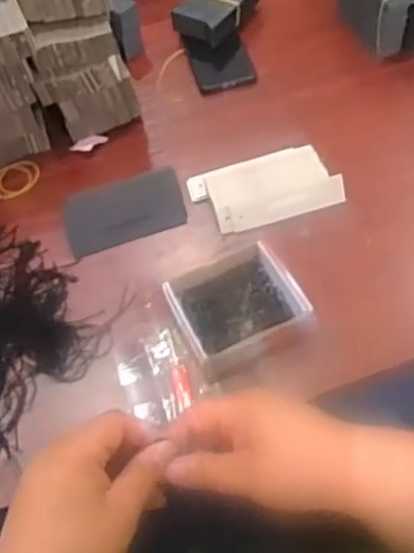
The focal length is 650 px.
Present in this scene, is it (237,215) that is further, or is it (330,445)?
(237,215)

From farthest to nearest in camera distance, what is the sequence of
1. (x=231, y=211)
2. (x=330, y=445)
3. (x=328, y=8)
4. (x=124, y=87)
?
1. (x=328, y=8)
2. (x=124, y=87)
3. (x=231, y=211)
4. (x=330, y=445)

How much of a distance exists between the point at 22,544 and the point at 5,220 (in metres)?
0.445

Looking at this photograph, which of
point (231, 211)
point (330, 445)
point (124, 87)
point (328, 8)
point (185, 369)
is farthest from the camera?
point (328, 8)

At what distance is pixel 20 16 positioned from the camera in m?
0.665

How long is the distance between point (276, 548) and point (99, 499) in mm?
425

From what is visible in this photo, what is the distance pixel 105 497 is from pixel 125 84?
523 mm

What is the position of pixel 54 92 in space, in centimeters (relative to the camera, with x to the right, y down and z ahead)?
(-17.3, -20.9, 73.1)

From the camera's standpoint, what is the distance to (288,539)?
0.711 m

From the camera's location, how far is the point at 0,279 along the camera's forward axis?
683 mm

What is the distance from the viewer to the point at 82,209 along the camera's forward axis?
0.701 metres

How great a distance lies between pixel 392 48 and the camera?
0.796 m

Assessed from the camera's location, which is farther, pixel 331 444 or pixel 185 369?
pixel 185 369

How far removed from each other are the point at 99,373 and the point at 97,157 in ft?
0.927

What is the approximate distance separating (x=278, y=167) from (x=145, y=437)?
14.44 inches

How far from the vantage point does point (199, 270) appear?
64.8 centimetres

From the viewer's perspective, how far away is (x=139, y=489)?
387 mm

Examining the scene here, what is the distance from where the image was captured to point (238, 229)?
2.243ft

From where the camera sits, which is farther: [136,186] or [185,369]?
[136,186]

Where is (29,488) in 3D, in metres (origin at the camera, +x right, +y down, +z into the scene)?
(-0.096, 0.114, 0.364)

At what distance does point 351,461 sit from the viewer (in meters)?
0.388

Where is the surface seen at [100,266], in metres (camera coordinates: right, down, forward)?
(-0.112, -0.011, 0.686)

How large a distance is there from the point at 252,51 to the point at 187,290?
15.23 inches
